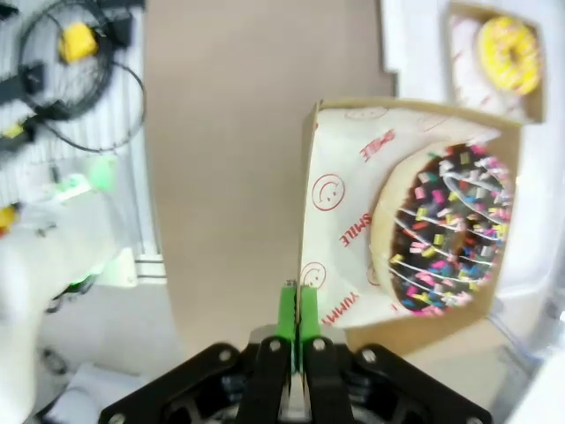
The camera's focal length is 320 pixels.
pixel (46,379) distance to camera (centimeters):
168.3
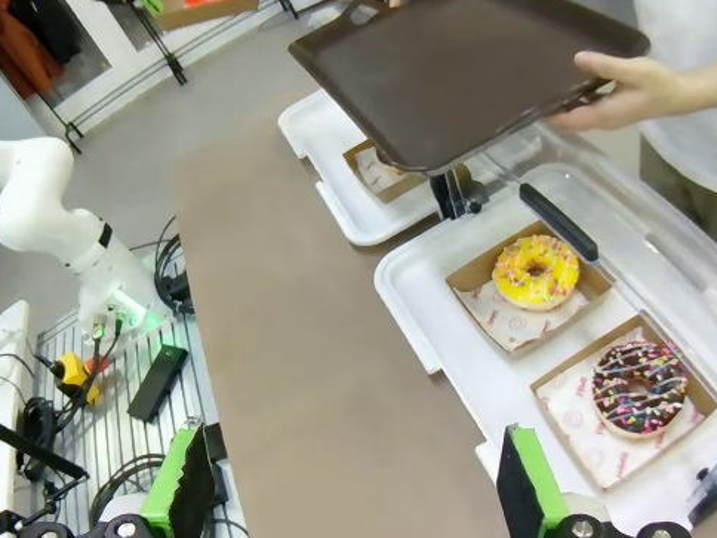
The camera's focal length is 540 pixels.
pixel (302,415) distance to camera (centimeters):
60.3
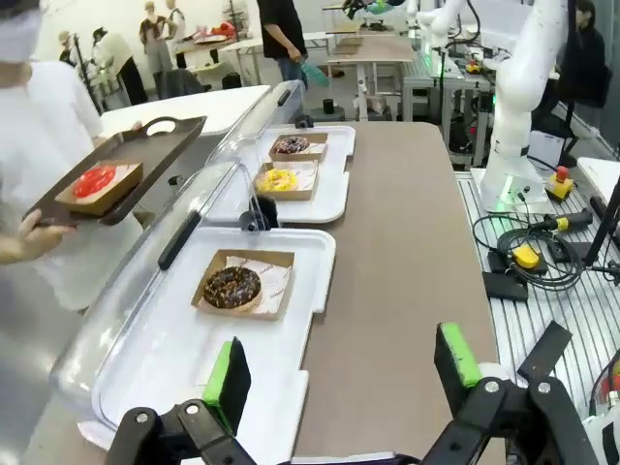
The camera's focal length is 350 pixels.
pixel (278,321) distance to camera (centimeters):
50.9
